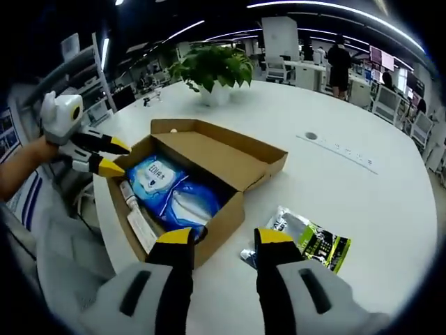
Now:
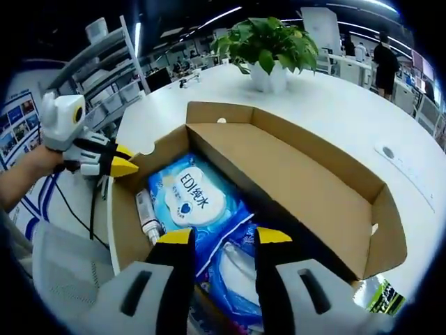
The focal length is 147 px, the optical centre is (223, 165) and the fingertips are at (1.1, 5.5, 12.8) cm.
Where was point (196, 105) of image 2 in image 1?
[157, 121]
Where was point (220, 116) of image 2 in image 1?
[172, 128]
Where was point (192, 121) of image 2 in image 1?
[155, 132]
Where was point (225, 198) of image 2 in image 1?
[174, 173]
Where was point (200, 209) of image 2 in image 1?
[160, 181]
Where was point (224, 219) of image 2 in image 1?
[173, 181]
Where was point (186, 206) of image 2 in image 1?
[153, 181]
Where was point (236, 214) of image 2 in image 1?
[179, 177]
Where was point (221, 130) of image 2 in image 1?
[174, 136]
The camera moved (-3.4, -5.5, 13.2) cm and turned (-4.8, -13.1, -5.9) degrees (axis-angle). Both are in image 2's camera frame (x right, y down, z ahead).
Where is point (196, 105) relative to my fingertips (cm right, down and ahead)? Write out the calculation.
Match in image 1: (157, 121)
Lens distortion: small
With the camera's turn undone = (157, 121) rotated by (4.8, 13.1, 5.9) degrees = (198, 106)
Disparity in x = 198 - 196 = 2 px, too small to triangulate
Estimated depth: about 23.2 cm
Right of the camera: about -4.6 cm
Down from the camera: about -10.2 cm
Offset = (right, down, depth) - fingertips = (-4.6, -10.2, 23.2) - (1.1, 5.5, 12.8) = (-5.7, -15.7, 10.4) cm
Is that point where the fingertips would close? no
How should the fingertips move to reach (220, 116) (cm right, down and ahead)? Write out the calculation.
Match in image 1: (172, 128)
Lens distortion: small
With the camera's turn undone = (172, 128) rotated by (4.8, 13.1, 5.9) degrees = (211, 113)
Disparity in x = 211 - 220 = -9 px, too small to triangulate
Estimated depth: about 26.9 cm
Right of the camera = (x - centre x) * depth / focal length = (220 - 223) * 26.9 / 147 = -0.5 cm
Down from the camera = (y - centre y) * depth / focal length = (116 - 165) * 26.9 / 147 = -9.0 cm
Offset = (right, down, depth) - fingertips = (-0.5, -9.0, 26.9) - (1.1, 5.5, 12.8) = (-1.6, -14.5, 14.1) cm
Is that point where the fingertips would close? no
